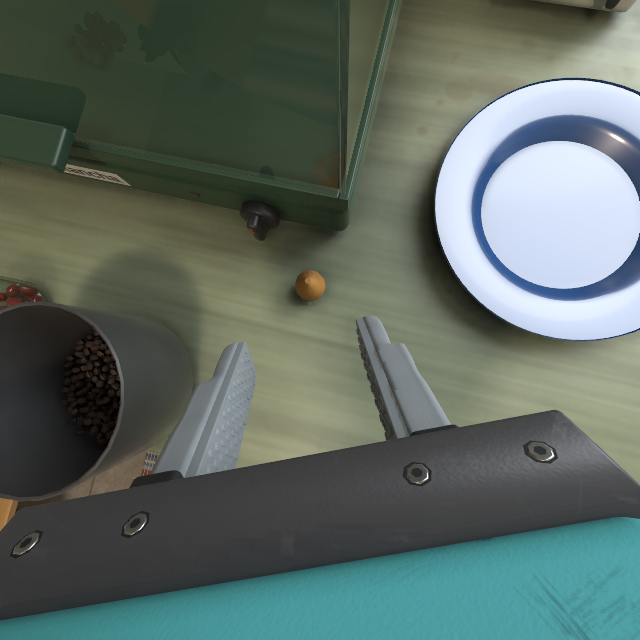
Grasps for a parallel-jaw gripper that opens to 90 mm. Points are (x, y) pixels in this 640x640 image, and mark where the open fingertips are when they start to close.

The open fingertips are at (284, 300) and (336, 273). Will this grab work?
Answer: Yes

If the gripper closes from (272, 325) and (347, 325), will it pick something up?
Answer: No

